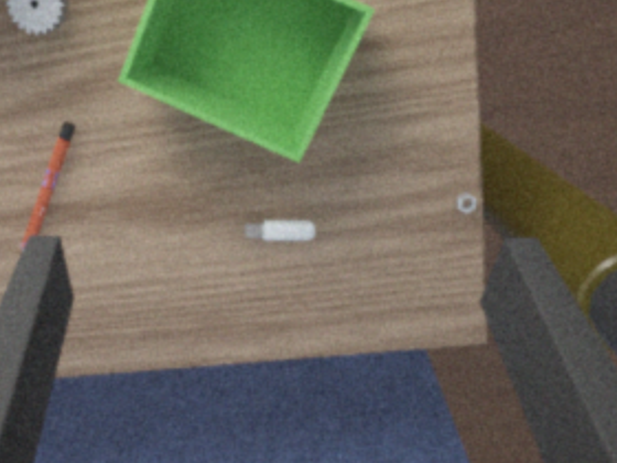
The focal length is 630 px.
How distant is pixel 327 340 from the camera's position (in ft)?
1.830

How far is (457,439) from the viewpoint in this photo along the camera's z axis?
0.803 m

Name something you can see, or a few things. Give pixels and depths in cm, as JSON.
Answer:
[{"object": "pen", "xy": [49, 179], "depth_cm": 48.7}, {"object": "plug", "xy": [280, 230], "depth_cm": 50.7}, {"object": "bin", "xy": [243, 40], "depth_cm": 46.1}, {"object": "gear", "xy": [29, 7], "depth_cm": 43.3}]

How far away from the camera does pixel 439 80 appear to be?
1.578 feet

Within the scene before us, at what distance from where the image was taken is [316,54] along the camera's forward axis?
0.467 m

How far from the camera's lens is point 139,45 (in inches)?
15.42
